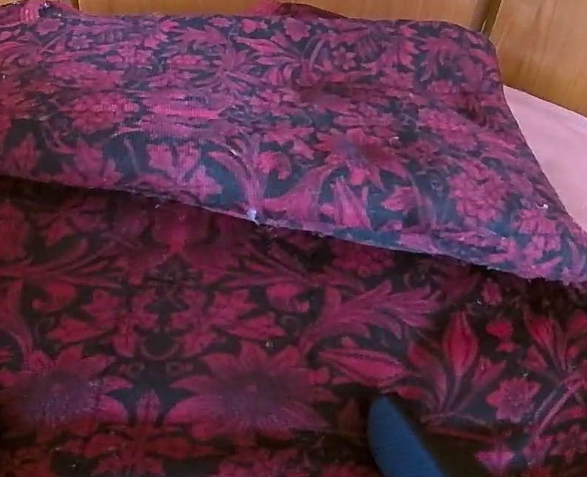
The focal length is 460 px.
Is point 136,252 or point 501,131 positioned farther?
point 501,131

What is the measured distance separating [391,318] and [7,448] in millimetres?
107

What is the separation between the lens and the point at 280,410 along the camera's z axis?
105 millimetres

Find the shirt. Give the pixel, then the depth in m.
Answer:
(148, 312), 0.115 m

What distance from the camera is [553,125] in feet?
1.057

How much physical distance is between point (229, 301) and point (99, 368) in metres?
0.038

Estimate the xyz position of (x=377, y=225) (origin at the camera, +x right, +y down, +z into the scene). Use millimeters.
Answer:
(25, -4, 132)

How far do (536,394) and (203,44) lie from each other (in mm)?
189

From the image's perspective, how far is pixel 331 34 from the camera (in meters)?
0.212

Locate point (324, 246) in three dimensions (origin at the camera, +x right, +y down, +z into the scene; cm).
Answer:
(0.9, 0.2, 14.0)

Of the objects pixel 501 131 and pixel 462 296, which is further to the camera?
pixel 501 131

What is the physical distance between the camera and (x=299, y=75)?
7.66 inches

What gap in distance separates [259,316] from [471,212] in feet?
0.237

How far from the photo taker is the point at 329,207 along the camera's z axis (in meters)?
0.132

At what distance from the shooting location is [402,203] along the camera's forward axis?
134 millimetres

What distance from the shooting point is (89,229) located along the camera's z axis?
5.20 inches

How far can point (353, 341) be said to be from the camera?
0.120 meters

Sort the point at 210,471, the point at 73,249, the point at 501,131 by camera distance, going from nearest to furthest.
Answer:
1. the point at 210,471
2. the point at 73,249
3. the point at 501,131
